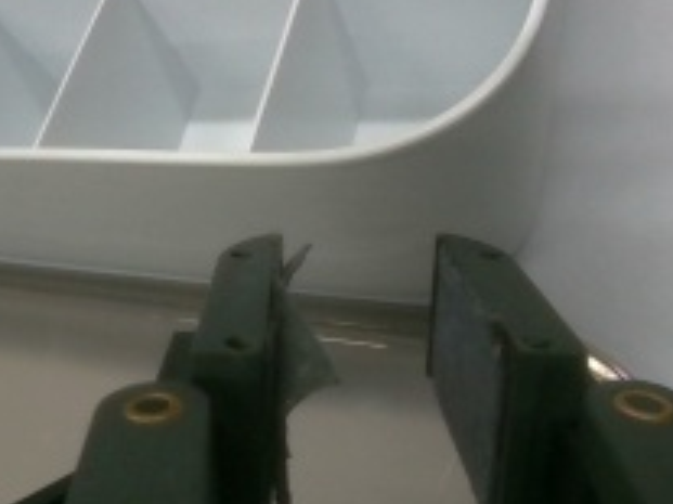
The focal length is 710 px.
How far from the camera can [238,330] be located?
0.079 metres

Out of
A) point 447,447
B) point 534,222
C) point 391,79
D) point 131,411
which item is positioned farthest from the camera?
point 391,79

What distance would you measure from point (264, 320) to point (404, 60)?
14.2 centimetres

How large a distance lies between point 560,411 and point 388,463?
0.317 feet

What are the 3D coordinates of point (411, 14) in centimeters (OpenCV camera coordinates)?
(2.0, -6.4, 19.0)

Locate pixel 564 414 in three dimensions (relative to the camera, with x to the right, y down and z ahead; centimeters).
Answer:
(2.4, 1.7, 7.5)

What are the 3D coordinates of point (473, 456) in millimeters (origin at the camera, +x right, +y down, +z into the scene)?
(16, 24, 84)

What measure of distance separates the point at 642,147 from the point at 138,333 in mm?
147

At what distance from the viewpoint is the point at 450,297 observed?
0.095m

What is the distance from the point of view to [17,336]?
215 millimetres

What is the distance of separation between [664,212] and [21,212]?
0.531ft

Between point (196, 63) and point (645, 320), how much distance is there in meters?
0.153

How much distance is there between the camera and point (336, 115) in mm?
199

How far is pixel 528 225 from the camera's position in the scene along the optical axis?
0.179 meters

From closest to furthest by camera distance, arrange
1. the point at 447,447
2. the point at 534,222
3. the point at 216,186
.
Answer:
the point at 216,186 < the point at 447,447 < the point at 534,222

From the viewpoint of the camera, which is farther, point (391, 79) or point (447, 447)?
point (391, 79)

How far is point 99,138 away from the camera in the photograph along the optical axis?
0.197 meters

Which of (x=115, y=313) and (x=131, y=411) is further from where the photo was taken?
(x=115, y=313)

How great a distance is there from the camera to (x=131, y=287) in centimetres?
20.8

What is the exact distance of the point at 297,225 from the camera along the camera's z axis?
0.148m

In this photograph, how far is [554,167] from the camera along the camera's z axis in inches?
7.65

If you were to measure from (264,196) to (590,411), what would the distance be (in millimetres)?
83

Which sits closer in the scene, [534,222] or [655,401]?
[655,401]
